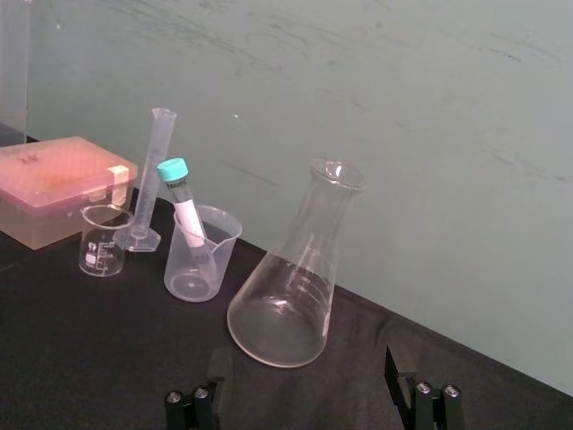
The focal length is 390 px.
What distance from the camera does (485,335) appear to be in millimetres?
653

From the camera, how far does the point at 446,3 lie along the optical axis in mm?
529

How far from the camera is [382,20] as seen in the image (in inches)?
22.13

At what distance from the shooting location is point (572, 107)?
0.515 meters

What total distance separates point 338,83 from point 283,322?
0.435m

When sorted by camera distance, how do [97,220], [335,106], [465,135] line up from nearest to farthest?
[97,220], [465,135], [335,106]

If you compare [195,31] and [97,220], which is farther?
[195,31]

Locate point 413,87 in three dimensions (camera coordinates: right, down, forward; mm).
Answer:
(186, -188, 575)

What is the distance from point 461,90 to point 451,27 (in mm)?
85

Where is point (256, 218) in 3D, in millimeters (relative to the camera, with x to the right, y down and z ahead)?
(-57, 7, 737)

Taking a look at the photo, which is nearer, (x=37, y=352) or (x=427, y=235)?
(x=37, y=352)

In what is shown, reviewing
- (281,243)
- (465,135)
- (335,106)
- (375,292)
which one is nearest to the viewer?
(281,243)

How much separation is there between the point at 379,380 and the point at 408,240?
0.364 meters

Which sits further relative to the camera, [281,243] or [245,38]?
[245,38]

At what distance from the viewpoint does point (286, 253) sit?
28.6 cm

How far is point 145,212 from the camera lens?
1.192 ft

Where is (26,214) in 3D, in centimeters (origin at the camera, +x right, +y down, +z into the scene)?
(-20.7, 0.0, 30.8)

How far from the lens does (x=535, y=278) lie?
1.959ft

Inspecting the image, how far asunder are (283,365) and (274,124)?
45.7cm

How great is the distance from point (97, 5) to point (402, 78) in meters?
0.560

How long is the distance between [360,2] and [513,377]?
0.515 m

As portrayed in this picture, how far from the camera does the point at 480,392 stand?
34.6 centimetres

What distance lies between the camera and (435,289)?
65.8 cm
